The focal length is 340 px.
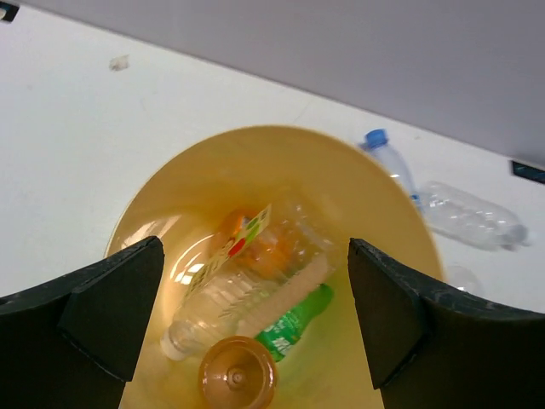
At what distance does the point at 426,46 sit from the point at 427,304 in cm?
47.0

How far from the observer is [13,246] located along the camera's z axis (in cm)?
39.2

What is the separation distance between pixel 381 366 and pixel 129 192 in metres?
0.408

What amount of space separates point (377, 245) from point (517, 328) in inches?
9.68

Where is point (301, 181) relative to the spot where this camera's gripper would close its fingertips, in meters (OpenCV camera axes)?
(0.036, -0.040, 0.141)

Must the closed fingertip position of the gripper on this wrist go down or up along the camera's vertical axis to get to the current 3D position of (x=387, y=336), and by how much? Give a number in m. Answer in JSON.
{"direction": "down", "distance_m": 0.023}

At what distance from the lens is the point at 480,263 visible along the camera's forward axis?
548 millimetres

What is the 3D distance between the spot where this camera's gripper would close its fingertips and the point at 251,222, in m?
0.186

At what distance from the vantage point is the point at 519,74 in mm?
459

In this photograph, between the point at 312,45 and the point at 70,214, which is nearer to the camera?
the point at 70,214

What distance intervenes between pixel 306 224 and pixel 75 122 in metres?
0.350

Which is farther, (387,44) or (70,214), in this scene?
(387,44)

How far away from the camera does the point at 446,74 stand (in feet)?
1.571

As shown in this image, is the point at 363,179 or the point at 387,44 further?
the point at 387,44

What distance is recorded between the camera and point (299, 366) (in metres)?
0.378

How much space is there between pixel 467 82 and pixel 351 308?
383mm

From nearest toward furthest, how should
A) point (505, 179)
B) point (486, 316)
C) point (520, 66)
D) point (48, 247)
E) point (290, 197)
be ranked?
point (486, 316)
point (290, 197)
point (48, 247)
point (520, 66)
point (505, 179)

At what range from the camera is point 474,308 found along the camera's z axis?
72mm

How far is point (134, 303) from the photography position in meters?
0.118

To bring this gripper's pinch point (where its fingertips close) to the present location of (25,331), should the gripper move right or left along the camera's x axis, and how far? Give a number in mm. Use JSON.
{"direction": "left", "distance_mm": 41}

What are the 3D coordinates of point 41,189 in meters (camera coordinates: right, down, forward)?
(-0.284, -0.023, 0.418)

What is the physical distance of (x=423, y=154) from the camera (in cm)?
58.2

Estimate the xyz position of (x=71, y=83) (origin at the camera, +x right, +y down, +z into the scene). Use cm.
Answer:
(-27.4, -17.5, 46.5)

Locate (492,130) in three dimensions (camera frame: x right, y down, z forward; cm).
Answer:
(39.3, -13.3, 57.4)

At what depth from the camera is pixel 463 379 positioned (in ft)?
0.213

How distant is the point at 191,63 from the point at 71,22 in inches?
7.16

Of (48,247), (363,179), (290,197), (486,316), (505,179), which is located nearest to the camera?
(486,316)
